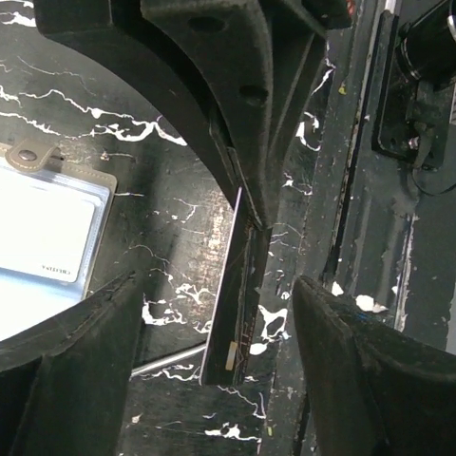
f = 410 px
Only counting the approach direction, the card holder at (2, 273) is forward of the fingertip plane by 6.4 centimeters.
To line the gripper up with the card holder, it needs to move 13.7 centimeters left.
